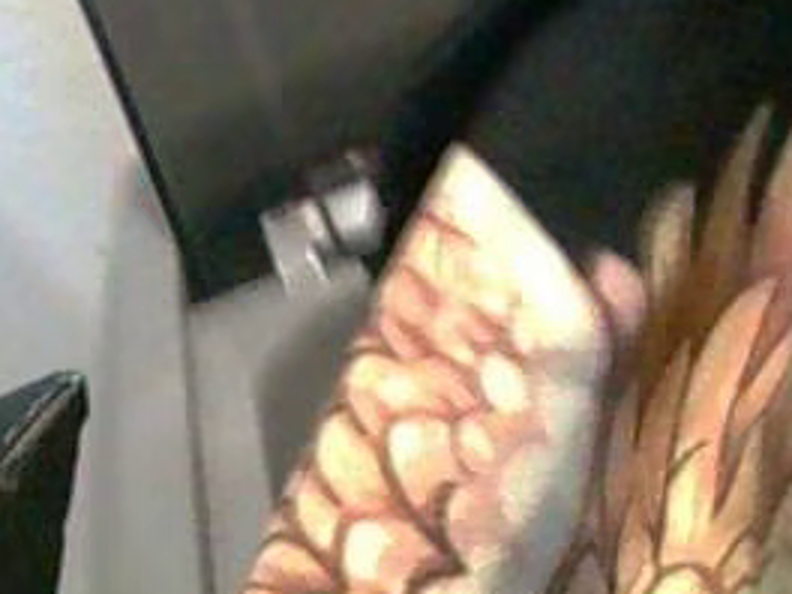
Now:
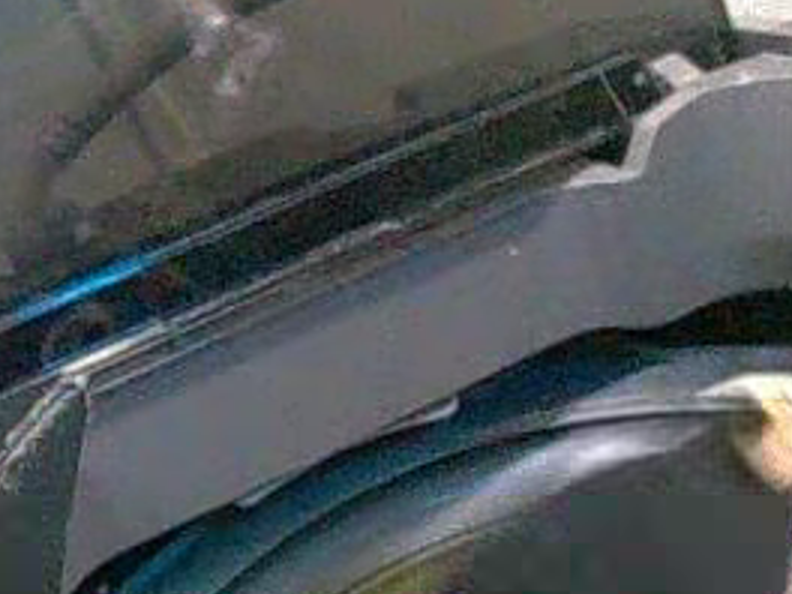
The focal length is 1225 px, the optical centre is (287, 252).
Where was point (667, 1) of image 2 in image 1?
out of view
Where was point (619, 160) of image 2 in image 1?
out of view
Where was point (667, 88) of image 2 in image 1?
out of view
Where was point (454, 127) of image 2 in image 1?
out of view
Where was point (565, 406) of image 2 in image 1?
out of view
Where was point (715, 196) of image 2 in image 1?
out of view
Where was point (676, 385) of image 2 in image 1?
out of view
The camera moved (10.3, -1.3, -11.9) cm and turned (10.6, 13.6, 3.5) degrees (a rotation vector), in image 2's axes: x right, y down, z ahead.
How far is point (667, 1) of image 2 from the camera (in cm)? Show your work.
Same point in image 1: out of view, so can't triangulate
Depth by eye: about 51.8 cm
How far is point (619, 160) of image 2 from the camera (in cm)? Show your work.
Same point in image 1: out of view, so can't triangulate
Depth by eye: about 50.8 cm
